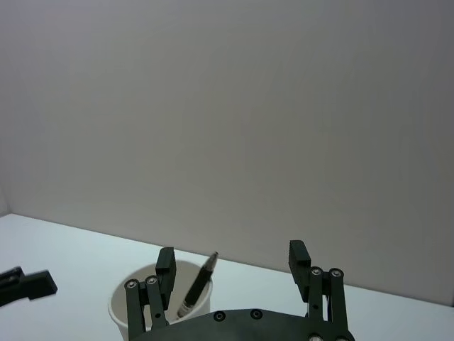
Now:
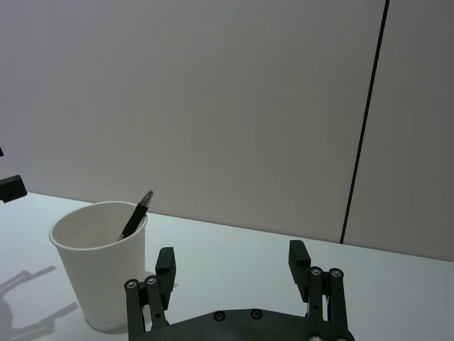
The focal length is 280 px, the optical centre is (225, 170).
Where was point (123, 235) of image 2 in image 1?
[186, 303]
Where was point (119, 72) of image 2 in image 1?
[179, 114]
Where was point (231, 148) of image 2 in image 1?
[302, 189]
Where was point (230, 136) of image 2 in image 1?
[300, 177]
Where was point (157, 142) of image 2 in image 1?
[218, 184]
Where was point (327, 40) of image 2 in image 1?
[421, 59]
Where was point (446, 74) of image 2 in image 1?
out of view
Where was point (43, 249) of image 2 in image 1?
[107, 298]
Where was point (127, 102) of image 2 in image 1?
[187, 144]
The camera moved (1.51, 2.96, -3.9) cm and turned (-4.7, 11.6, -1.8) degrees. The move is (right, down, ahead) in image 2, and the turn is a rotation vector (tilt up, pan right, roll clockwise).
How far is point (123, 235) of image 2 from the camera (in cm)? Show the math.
In image 1: (186, 303)
Lens distortion: small
Without the rotation = (186, 303) rotated by (4.7, -11.6, 1.8) degrees = (124, 280)
Shift in y = 280 - 235 = 45 px
Pixels from centre = 280 - 170 = 110 px
Depth = (focal length * move down - pixels from centre * move ahead) / shift = (280 * 2.96 - 110 * (-3.9)) / 45 = (828.8 - (-429)) / 45 = 1257.8 / 45 = 28.0 cm
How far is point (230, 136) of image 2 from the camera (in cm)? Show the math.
In image 1: (300, 177)
Lens distortion: small
Without the rotation = (300, 177) rotated by (4.7, -11.6, 1.8) degrees = (242, 155)
Shift in y = 155 - 136 = 19 px
Pixels from centre = 155 - 170 = -15 px
Depth = (focal length * move down - pixels from centre * move ahead) / shift = (280 * 2.96 - (-15) * (-3.9)) / 19 = (828.8 - 58.5) / 19 = 770.3 / 19 = 40.5 cm
